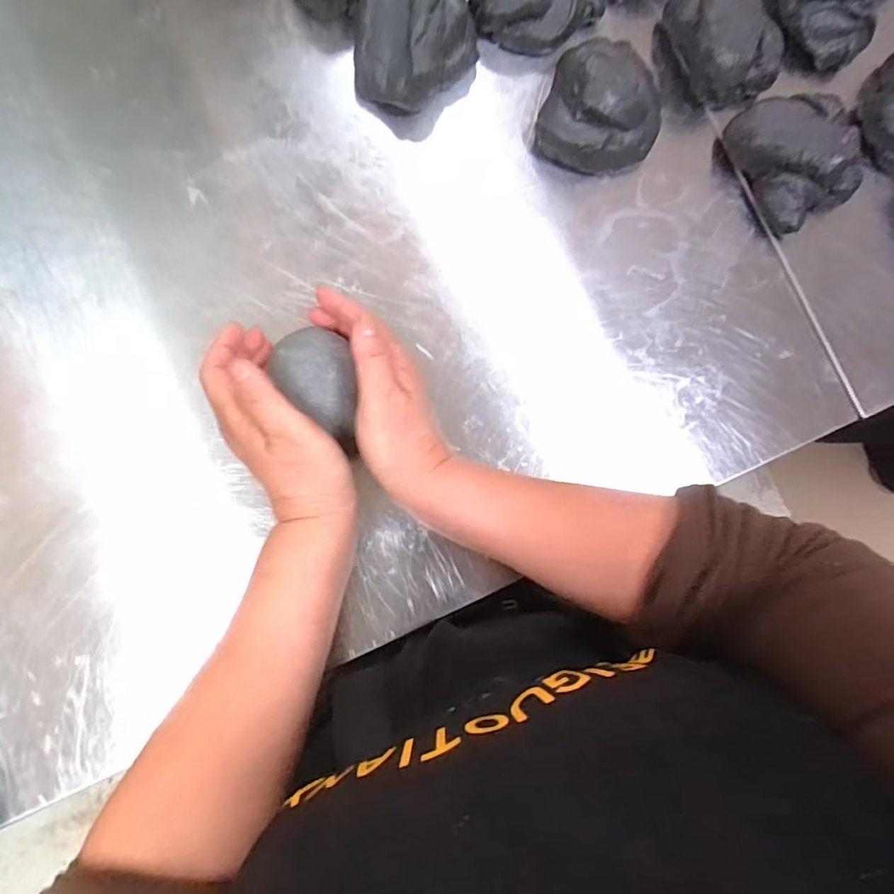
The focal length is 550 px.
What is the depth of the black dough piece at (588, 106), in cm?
42.4
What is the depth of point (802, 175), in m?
0.416
